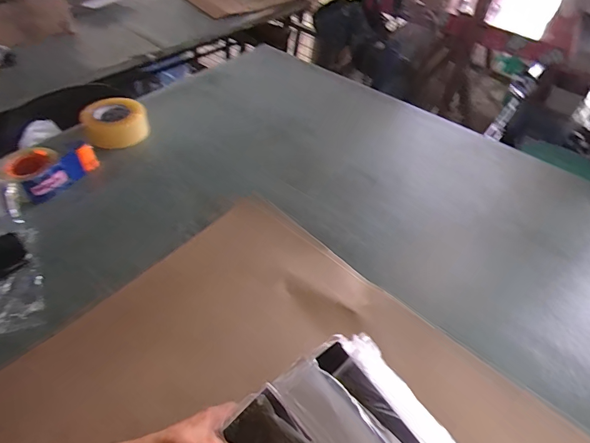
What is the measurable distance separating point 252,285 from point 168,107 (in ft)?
2.586

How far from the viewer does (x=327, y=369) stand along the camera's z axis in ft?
1.435

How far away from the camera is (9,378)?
1.855 feet

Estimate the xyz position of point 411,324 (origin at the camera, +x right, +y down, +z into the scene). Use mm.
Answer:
(174, 154, 580)

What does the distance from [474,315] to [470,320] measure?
0.063ft

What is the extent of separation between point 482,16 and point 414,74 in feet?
1.328

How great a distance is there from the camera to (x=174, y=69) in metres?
2.040

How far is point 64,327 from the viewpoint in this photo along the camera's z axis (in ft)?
1.964

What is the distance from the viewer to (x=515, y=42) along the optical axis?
1.712 metres

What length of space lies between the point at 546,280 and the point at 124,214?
1197mm

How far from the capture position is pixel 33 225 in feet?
2.547

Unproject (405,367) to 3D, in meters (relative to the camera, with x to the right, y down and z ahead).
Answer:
(0.162, 0.213, 0.565)

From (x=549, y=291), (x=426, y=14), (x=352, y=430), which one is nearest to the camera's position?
(x=352, y=430)

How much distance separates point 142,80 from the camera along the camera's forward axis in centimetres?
189.7

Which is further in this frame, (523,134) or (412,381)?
(523,134)

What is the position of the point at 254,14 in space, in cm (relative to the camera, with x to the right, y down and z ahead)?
(-21.0, -106.0, 198.8)

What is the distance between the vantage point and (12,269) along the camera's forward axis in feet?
2.243

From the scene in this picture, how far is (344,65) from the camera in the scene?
2228mm

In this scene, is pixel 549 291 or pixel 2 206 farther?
pixel 549 291

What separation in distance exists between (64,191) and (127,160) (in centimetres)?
15.3

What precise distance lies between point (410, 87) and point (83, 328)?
1.843 metres

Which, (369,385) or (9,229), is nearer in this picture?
(369,385)

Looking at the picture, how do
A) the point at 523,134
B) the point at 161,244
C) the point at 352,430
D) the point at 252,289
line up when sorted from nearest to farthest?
the point at 352,430
the point at 252,289
the point at 161,244
the point at 523,134
